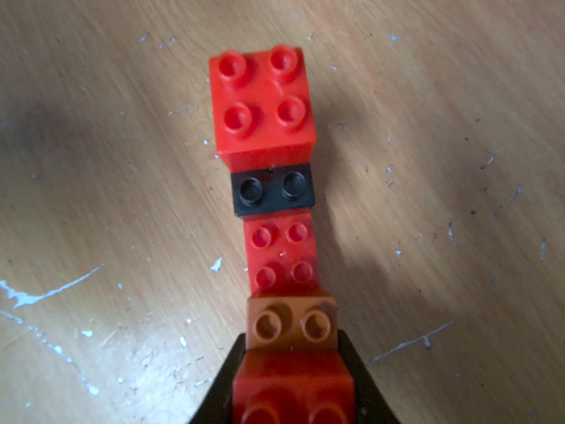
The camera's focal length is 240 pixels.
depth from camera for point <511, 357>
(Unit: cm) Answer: 12.2
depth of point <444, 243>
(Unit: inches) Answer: 5.1
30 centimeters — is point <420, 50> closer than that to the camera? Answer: Yes.
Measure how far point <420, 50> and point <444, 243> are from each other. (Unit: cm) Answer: 10.9
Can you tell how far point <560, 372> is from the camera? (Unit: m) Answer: 0.121
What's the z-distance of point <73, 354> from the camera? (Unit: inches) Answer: 4.7
